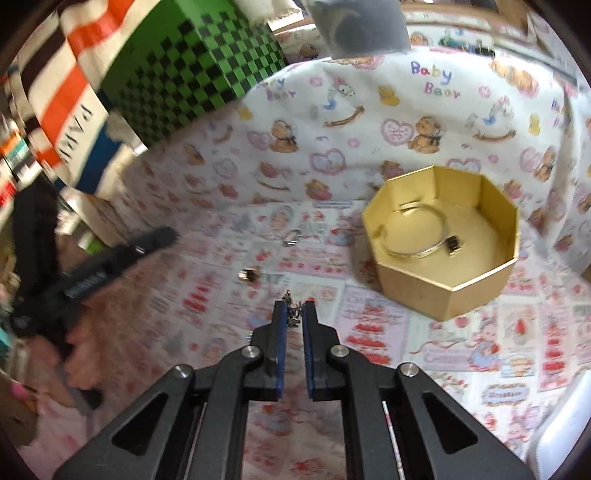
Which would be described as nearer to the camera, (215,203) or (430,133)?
(430,133)

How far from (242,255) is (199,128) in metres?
0.154

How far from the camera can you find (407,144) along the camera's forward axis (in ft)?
0.520

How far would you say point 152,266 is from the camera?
0.295m

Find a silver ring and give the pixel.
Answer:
(291, 238)

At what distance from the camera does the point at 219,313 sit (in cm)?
20.0

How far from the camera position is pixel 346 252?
0.194m

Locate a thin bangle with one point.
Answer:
(417,231)

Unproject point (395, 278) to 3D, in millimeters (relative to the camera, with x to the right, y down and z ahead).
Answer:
(61, 18, 126)

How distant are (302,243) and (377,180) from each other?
0.096 meters

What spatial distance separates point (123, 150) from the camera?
29.6cm

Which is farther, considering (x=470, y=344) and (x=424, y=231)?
(x=424, y=231)

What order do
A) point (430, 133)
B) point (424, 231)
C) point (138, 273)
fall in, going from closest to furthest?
point (430, 133) < point (424, 231) < point (138, 273)

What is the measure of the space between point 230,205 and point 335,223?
166 mm

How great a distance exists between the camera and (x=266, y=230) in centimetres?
25.0

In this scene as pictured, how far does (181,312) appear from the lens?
217 mm

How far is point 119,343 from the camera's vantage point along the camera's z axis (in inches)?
8.73

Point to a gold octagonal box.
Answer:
(443, 281)

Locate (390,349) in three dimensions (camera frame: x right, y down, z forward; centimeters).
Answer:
(6.3, 6.5, 12.8)

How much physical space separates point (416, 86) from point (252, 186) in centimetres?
21.5
